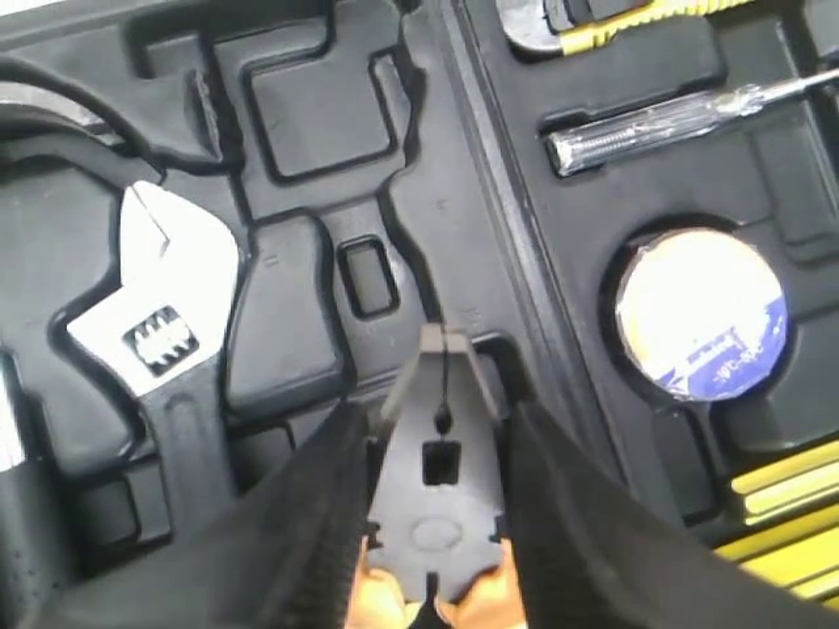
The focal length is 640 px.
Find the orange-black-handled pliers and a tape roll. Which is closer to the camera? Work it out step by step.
Orange-black-handled pliers: pixel (439, 489), depth ≈ 10.9 cm
Tape roll: pixel (702, 316), depth ≈ 19.3 cm
Comparison: 10.9 < 19.3
Answer: orange-black-handled pliers
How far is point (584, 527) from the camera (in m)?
0.076
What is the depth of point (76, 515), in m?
0.178
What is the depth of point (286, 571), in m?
0.063
